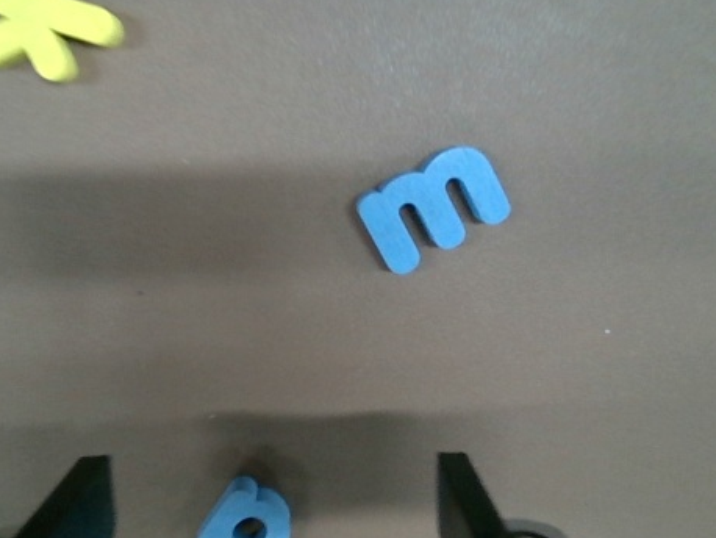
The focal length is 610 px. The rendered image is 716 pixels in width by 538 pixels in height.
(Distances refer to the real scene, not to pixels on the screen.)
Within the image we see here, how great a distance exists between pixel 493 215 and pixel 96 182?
10.7 centimetres

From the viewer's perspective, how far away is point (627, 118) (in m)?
0.168

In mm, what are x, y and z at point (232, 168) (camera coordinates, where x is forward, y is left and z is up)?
(161, 34, 27)

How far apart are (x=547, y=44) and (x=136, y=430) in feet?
0.518

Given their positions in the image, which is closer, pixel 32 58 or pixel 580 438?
pixel 32 58

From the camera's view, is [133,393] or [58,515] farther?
[133,393]

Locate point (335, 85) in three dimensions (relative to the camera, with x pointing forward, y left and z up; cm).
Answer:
(15.9, 0.6, 4.9)

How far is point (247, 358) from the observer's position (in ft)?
0.568

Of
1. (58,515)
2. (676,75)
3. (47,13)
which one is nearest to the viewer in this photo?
(58,515)

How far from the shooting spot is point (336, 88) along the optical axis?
15.9cm

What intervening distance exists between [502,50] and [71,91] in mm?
114

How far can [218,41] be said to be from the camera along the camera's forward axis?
0.154 m

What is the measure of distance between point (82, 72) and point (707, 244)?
0.179 metres

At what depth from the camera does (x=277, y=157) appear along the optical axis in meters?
0.162

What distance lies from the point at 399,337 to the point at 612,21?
0.335 feet

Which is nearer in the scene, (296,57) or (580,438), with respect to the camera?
(296,57)

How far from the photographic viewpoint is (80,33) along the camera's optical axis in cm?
14.4

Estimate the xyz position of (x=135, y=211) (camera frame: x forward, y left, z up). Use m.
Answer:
(0.161, 0.061, 0.016)

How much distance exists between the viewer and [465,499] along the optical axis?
13.1 cm

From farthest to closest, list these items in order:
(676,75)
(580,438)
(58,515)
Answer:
(580,438)
(676,75)
(58,515)

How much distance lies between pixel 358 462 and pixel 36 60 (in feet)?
0.466

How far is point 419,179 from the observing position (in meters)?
0.160

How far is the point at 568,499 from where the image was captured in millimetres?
192
